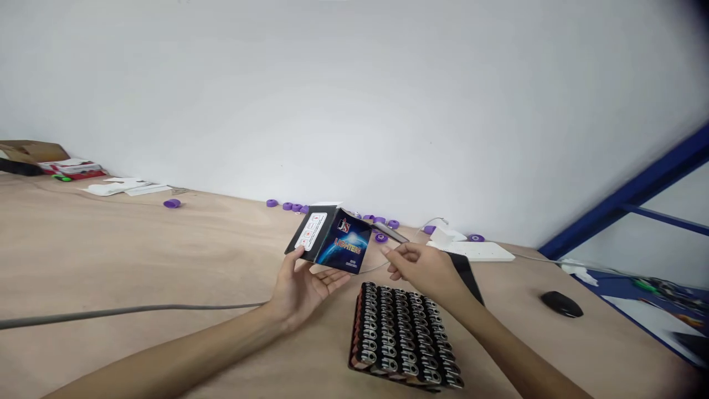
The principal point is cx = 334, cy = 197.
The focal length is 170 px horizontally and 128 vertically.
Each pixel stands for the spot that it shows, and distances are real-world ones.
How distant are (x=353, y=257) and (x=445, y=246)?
0.337m

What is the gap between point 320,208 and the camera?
0.317m

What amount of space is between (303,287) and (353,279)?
0.162 metres

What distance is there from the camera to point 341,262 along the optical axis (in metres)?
0.283

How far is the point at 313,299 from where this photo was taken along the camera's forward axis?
26.1 centimetres

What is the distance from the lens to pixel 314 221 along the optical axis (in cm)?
30.8

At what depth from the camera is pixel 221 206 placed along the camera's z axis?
643 millimetres

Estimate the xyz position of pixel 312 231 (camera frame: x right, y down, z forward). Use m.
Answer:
(-0.038, 0.076, 0.292)

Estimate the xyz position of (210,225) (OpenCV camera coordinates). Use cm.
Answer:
(-39.4, 11.6, 54.0)

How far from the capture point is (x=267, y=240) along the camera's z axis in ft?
1.618

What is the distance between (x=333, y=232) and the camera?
278 mm

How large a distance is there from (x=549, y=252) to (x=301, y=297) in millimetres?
826

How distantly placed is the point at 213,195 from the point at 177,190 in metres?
0.162

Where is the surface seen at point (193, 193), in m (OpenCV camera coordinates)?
(-0.611, -0.024, 0.739)

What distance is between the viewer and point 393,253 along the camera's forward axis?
257mm

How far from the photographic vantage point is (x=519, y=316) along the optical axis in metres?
0.334

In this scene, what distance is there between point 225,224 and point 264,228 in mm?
125
